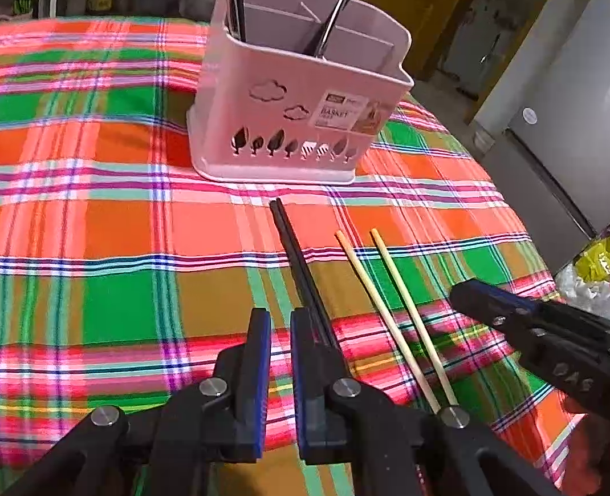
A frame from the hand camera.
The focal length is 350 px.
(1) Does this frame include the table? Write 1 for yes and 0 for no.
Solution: 1
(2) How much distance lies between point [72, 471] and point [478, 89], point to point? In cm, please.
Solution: 427.9 centimetres
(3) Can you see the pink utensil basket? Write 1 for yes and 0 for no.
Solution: 1
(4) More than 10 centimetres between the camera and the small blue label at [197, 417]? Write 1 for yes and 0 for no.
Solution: I don't see the small blue label anywhere in the frame.
